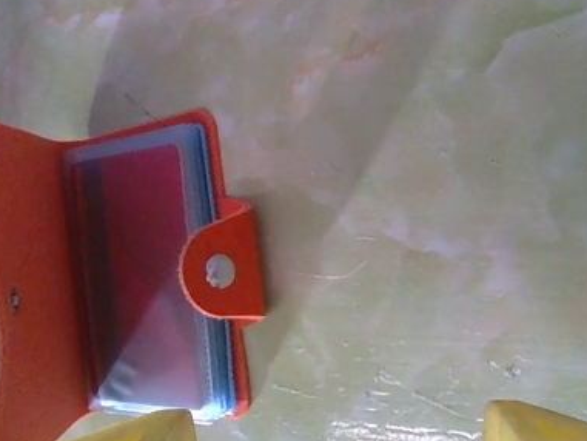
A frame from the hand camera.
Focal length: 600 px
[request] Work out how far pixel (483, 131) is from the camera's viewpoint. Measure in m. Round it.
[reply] Roughly 0.15 metres from the viewpoint.
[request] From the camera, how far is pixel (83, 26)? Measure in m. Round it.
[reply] About 0.23 metres from the camera.
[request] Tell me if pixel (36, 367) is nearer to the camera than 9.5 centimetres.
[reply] No.
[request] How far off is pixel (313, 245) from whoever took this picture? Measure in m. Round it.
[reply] The depth is 0.18 metres.
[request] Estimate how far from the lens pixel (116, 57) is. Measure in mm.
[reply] Looks like 222 millimetres.
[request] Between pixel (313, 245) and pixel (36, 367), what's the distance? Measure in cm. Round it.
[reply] roughly 10 centimetres
